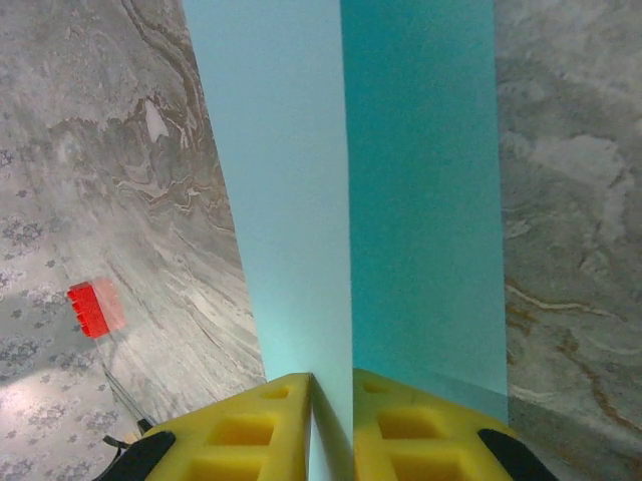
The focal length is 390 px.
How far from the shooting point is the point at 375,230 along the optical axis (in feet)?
0.305

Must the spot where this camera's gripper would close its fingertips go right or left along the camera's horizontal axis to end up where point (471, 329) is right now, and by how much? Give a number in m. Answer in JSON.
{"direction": "right", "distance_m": 0.031}

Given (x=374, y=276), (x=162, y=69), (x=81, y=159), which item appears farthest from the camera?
(x=81, y=159)

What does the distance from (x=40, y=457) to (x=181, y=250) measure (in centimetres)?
66.2

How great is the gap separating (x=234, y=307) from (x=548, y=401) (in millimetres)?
130

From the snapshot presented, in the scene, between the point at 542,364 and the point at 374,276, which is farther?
the point at 374,276

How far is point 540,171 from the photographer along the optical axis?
65mm

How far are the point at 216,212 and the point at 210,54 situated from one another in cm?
6.1

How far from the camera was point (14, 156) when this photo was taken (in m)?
0.587

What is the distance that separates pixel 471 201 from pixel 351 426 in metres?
0.050

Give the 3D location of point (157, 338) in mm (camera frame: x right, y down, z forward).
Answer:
(-129, 76, 305)

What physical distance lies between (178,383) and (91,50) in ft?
0.771

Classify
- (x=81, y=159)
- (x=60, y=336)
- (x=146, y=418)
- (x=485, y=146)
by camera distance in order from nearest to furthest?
(x=485, y=146), (x=81, y=159), (x=146, y=418), (x=60, y=336)

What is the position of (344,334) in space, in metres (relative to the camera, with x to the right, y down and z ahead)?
(0.004, 0.019, 0.078)

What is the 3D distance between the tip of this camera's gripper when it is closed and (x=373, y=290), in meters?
0.026

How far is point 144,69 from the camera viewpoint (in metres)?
0.163

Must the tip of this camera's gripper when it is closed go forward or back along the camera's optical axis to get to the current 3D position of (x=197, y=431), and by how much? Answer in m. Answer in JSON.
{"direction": "back", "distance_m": 0.028}

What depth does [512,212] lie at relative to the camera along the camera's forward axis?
0.071 metres

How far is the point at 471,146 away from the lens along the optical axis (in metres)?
0.072

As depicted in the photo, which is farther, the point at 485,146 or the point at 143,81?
the point at 143,81

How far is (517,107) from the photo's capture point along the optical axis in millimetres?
65

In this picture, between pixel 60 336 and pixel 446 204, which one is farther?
pixel 60 336

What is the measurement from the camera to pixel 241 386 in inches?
8.05

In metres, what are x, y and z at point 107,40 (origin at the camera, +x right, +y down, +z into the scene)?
(-0.101, -0.094, 0.182)

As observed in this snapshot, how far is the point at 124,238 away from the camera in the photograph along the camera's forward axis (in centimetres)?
27.7

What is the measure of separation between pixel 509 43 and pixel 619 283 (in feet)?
0.139

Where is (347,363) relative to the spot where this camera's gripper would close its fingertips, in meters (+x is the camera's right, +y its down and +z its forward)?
(0.004, -0.011, -0.015)
